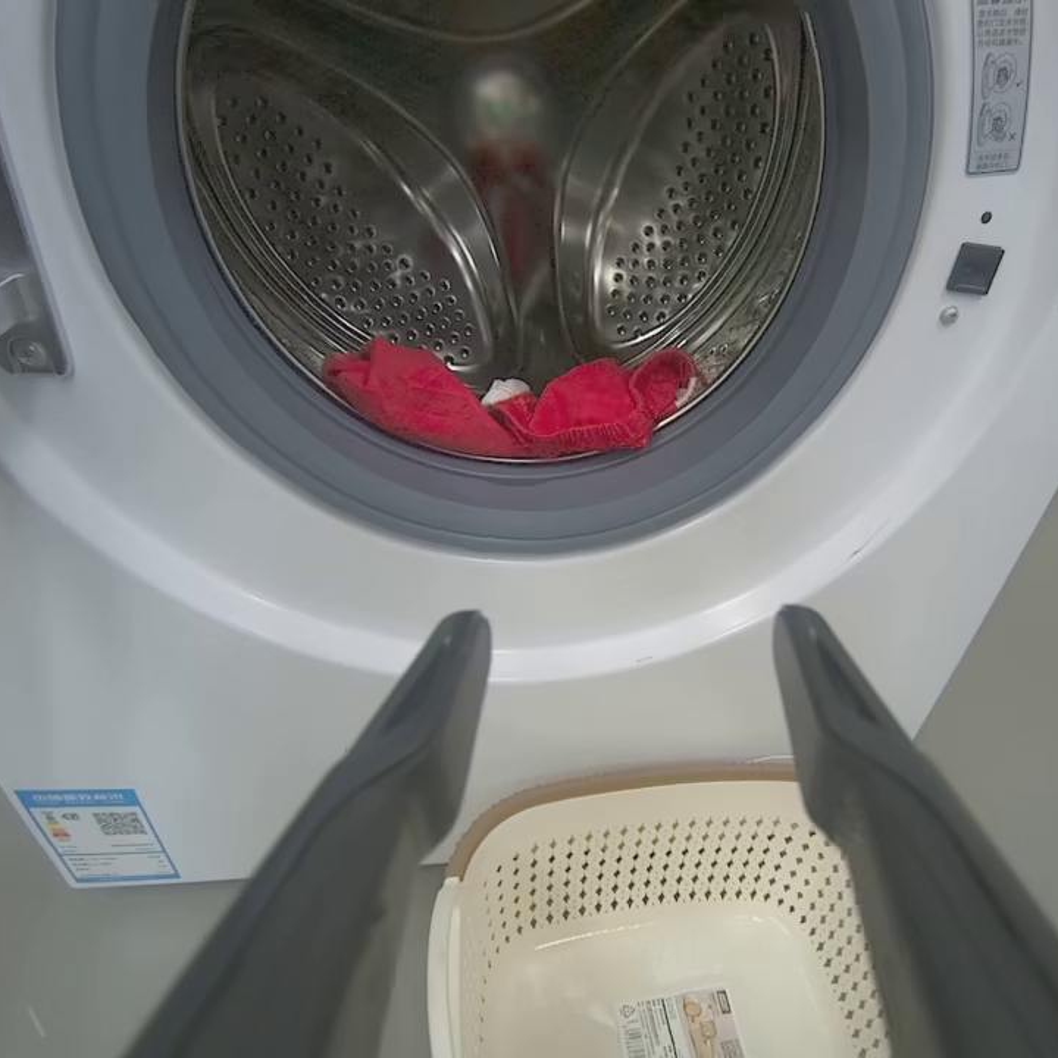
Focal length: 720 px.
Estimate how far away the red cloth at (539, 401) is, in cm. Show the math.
Real size ≈ 19.2 cm
Edges: (342, 394), (675, 406)
Size in pixels = √((675 − 342)² + (406 − 394)²) = 333 px
Distance from the camera = focal length × real size / size in pixels = 720 × 19.2 / 333 = 41.5 cm
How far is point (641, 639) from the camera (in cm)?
43.6
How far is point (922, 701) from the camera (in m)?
0.510
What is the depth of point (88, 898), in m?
0.506
